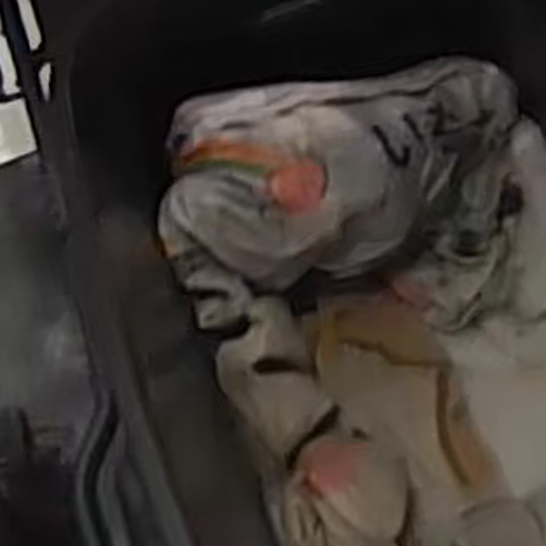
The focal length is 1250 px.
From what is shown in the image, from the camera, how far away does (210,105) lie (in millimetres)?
733

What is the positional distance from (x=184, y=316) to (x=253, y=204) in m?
0.079

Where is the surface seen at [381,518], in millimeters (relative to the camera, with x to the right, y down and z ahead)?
(60, 134, 700)

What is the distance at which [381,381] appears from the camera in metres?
0.782

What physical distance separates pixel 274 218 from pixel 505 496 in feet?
0.682

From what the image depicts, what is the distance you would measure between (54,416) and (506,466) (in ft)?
2.923

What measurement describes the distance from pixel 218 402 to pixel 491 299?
186 millimetres

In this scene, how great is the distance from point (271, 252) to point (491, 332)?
0.515ft

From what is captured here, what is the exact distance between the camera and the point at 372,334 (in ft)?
2.647

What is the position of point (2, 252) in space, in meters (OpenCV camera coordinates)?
(-0.346, -0.028, 1.629)

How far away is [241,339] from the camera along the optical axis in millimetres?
723

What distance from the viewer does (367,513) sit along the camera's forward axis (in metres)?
0.702

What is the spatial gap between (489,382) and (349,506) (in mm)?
132

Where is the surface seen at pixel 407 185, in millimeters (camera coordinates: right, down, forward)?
(82, -53, 765)

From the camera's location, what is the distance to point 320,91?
0.758m

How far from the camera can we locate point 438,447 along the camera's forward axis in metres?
0.756

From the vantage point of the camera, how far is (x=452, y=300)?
30.99 inches

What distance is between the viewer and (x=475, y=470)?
29.31 inches
